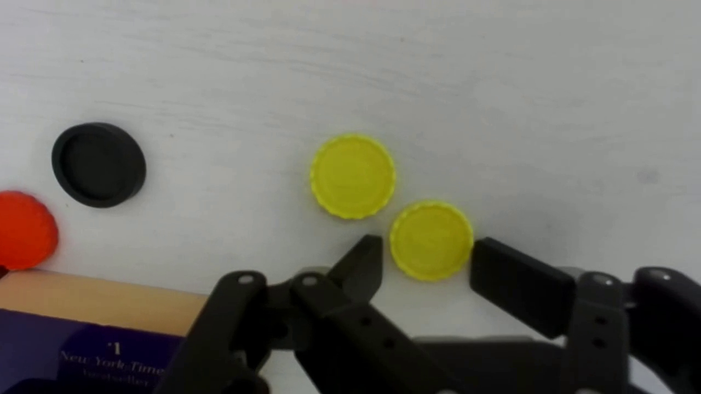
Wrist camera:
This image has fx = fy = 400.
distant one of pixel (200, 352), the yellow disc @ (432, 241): The yellow disc @ (432, 241).
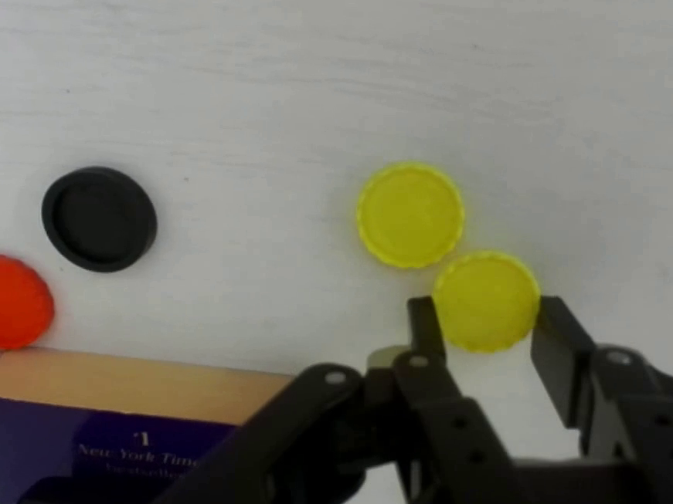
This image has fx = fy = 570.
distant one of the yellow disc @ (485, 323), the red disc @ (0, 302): The red disc.
